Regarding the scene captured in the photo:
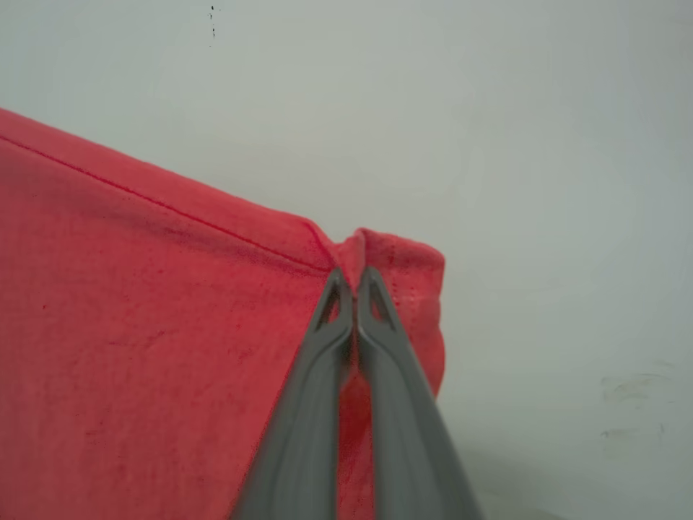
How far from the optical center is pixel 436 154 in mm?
436

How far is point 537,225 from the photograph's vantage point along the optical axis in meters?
0.434

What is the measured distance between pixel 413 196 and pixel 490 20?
21.1cm

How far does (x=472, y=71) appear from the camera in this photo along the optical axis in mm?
392

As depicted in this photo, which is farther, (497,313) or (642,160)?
(497,313)

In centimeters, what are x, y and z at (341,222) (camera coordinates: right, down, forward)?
(-0.8, -5.4, 50.6)

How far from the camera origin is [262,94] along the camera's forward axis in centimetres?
46.6

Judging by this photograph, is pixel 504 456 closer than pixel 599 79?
No

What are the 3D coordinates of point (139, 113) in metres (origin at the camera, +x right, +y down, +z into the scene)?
(-0.314, -0.222, 0.528)

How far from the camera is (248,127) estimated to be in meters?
0.489

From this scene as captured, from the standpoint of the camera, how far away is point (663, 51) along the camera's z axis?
33.8cm

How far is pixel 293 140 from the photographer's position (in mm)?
479

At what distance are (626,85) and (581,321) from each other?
0.947ft

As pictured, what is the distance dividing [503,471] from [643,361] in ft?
0.992

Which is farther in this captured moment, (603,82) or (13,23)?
(13,23)

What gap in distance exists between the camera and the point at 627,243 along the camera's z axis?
411mm

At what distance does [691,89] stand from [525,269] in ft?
0.828

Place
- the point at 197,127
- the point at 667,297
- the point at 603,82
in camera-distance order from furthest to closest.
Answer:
the point at 197,127 → the point at 667,297 → the point at 603,82

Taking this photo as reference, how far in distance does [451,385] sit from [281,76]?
0.518 metres

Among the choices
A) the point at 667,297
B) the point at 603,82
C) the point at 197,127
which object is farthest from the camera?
the point at 197,127

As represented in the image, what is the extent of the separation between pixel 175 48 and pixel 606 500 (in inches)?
38.18

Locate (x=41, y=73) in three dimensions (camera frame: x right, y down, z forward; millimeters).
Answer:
(-493, -302, 548)

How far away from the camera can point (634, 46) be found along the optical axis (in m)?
0.344
